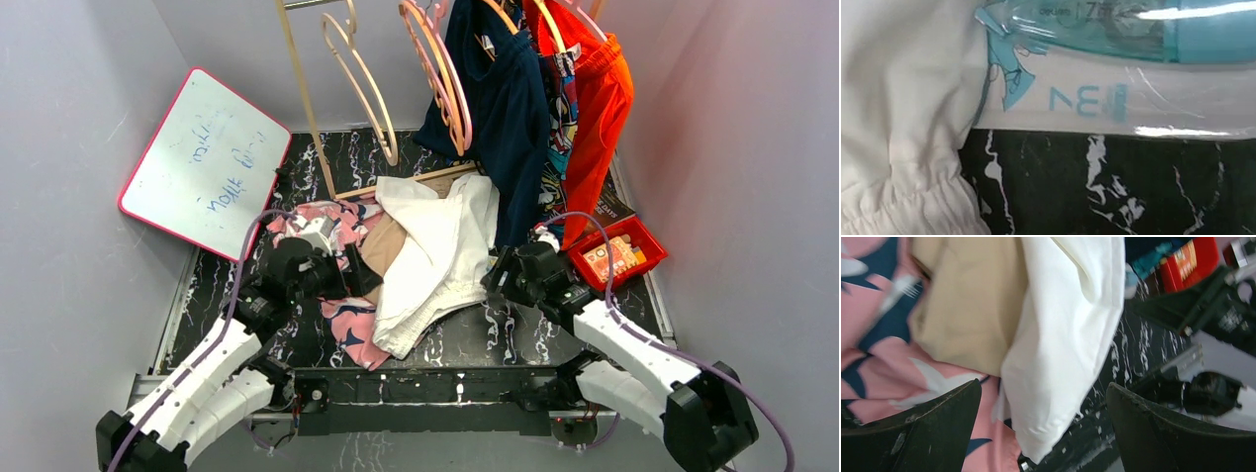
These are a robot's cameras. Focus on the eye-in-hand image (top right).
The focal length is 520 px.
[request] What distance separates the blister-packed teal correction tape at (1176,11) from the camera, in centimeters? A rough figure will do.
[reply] 15cm
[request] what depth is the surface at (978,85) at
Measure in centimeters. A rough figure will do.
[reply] 18cm
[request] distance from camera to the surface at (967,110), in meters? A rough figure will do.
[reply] 0.18m
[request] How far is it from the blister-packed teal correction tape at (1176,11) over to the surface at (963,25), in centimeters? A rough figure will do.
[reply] 7cm
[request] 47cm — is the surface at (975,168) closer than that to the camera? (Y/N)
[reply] Y
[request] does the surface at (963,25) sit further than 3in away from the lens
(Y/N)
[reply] Y
